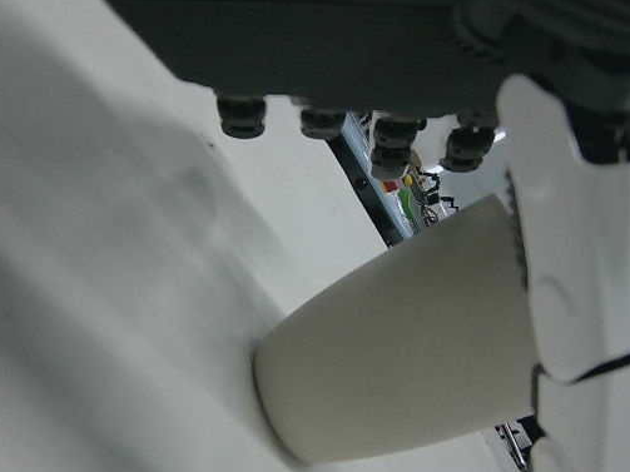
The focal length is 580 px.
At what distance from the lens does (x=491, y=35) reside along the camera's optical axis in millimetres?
76

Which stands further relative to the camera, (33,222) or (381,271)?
(381,271)

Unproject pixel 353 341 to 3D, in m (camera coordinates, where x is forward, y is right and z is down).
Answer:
(0.186, 0.013, 0.034)

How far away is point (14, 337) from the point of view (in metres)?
0.121

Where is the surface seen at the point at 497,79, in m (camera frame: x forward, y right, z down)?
(0.091, 0.029, -0.025)

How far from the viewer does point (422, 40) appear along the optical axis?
3.26 inches

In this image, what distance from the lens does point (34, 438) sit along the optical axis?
0.114 m

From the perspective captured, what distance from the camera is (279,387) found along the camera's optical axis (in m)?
0.199

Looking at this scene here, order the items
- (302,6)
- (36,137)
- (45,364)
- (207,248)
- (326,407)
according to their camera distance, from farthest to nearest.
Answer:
(207,248) → (326,407) → (36,137) → (45,364) → (302,6)

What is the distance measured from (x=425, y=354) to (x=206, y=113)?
18.4 centimetres

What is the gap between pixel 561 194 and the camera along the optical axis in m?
0.077

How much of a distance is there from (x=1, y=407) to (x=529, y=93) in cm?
10.7

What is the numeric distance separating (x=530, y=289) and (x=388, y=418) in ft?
0.369

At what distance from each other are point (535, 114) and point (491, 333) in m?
0.104

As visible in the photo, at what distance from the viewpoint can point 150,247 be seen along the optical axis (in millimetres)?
188

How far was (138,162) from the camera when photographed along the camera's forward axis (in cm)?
20.7

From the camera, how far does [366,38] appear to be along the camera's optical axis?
83mm

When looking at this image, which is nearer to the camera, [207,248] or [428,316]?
[428,316]

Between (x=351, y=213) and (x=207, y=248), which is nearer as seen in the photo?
(x=207, y=248)

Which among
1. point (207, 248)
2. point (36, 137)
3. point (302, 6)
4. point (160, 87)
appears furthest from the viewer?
point (160, 87)

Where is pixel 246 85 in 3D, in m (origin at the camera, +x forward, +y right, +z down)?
(0.096, -0.011, -0.025)

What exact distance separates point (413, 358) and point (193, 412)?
6.8cm
